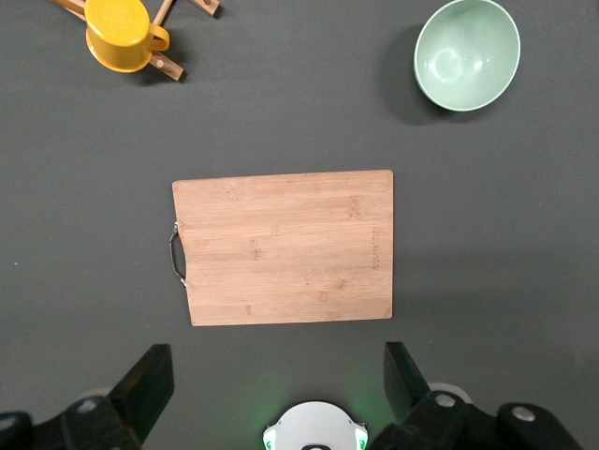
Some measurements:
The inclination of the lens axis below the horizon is 78°.
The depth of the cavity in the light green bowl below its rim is 5 cm.
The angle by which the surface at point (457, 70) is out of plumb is 85°.
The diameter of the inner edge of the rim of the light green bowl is 13 cm.
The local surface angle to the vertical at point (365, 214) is 89°.
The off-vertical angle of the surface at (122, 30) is 67°.
